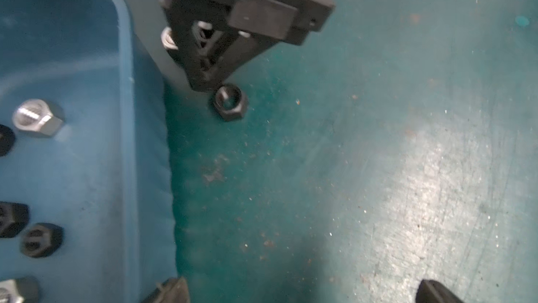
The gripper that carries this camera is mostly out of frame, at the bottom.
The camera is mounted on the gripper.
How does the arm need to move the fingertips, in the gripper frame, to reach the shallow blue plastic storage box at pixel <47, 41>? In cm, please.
Left 18.5 centimetres, up 7.7 centimetres, forward 13.1 centimetres
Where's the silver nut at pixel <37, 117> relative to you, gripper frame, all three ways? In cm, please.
Left 18.6 centimetres, up 3.3 centimetres, forward 10.2 centimetres
